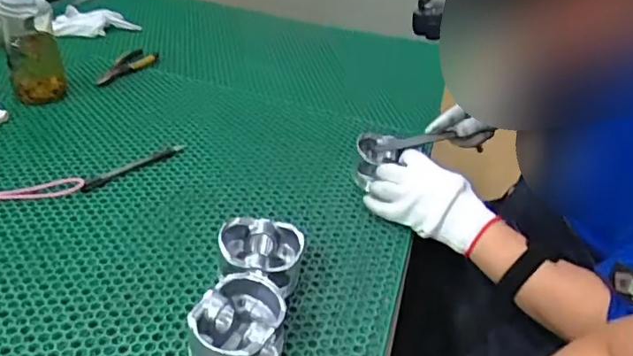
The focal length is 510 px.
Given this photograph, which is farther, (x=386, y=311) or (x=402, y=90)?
(x=402, y=90)

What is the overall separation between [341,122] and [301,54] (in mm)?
275

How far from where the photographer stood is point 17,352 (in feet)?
1.475

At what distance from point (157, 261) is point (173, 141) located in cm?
23.3

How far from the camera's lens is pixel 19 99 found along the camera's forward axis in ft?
2.532

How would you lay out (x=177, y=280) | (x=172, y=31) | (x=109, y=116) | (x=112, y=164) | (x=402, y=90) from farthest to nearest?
1. (x=402, y=90)
2. (x=172, y=31)
3. (x=109, y=116)
4. (x=112, y=164)
5. (x=177, y=280)

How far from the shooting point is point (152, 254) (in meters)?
0.560

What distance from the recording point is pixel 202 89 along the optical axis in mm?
869

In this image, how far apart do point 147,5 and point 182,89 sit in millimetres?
389

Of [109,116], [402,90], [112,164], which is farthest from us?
[402,90]

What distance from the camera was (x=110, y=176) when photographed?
2.135 ft

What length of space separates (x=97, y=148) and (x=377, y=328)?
17.66 inches

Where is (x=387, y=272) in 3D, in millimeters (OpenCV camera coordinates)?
(78, 103, 580)

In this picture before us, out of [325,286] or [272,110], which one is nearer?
[325,286]

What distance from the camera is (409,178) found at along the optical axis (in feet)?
2.041

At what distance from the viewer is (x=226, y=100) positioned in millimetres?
834

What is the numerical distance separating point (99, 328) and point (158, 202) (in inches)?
7.24

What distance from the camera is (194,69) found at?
0.915 meters

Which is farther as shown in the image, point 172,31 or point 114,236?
point 172,31

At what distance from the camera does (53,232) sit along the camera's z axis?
0.567 m

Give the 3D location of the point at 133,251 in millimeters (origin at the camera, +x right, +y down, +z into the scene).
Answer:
(-203, 81, 562)

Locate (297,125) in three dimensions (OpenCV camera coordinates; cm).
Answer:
(-3.0, -8.3, 80.6)

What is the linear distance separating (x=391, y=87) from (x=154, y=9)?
1.841 ft
